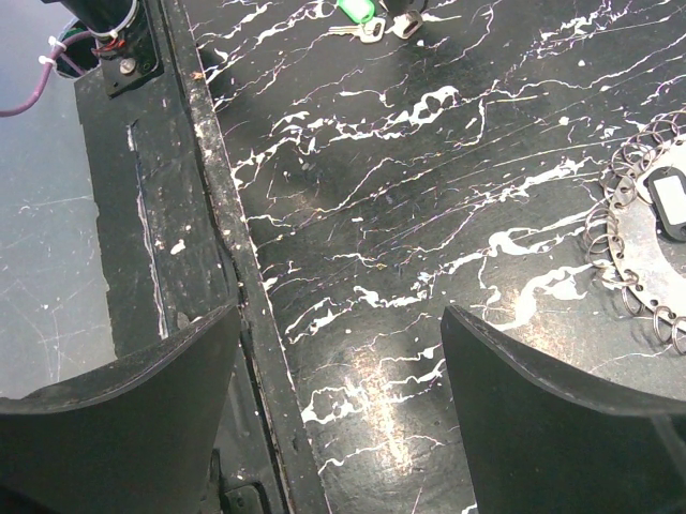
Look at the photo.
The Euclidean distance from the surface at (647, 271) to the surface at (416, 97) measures 8 inches.
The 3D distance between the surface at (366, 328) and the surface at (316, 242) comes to 3 inches.
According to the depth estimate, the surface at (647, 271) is 10 inches from the camera.
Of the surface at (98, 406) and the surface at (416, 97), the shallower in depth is the surface at (98, 406).
